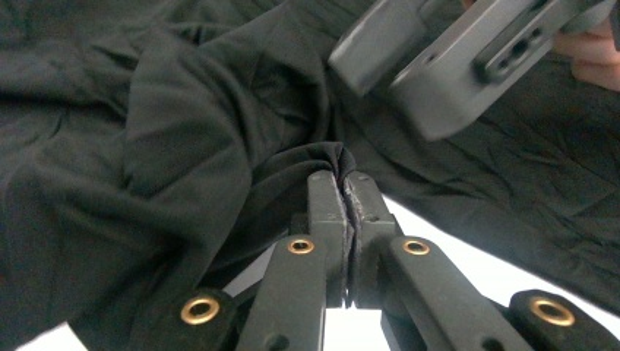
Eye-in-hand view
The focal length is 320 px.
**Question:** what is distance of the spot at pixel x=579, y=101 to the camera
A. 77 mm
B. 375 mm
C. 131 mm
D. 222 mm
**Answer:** D

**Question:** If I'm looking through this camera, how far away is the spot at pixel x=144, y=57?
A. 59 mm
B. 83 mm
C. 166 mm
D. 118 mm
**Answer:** C

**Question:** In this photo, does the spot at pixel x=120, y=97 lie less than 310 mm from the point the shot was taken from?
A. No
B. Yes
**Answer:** B

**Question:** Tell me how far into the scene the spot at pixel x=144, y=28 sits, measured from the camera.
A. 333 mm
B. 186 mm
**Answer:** B

